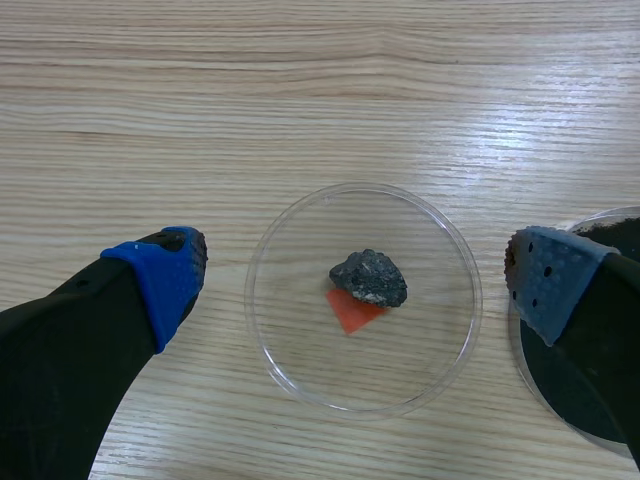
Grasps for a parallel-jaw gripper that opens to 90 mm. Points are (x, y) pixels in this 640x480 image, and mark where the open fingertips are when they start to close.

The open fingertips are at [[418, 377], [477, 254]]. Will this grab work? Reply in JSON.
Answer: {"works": false, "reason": "misses"}

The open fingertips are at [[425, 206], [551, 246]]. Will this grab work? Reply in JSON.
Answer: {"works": false, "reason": "misses"}

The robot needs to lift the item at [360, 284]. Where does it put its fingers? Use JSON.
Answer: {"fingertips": [[343, 322], [399, 232]]}

